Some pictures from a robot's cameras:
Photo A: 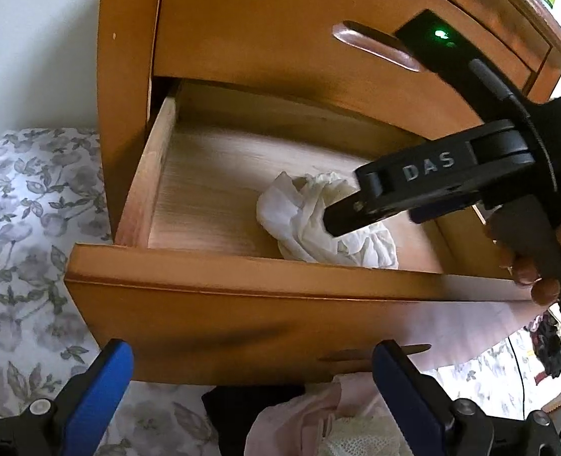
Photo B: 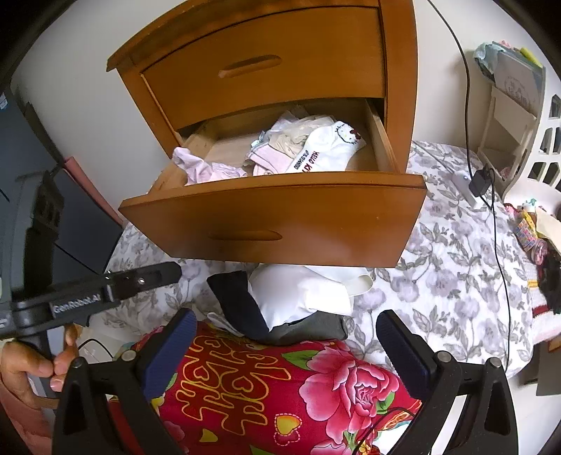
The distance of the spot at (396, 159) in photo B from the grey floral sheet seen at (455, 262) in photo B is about 9.9 inches.
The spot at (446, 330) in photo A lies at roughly 7.2 inches from the camera.
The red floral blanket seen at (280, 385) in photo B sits 7.3 inches from the camera.
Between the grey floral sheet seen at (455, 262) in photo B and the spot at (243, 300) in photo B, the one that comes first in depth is the spot at (243, 300) in photo B.
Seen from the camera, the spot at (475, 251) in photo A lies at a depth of 12.0 inches.
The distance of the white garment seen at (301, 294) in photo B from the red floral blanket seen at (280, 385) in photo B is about 4.9 inches.
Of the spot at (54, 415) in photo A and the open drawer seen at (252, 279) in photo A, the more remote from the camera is the open drawer seen at (252, 279) in photo A.
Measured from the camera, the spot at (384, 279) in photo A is 5.4 inches away.
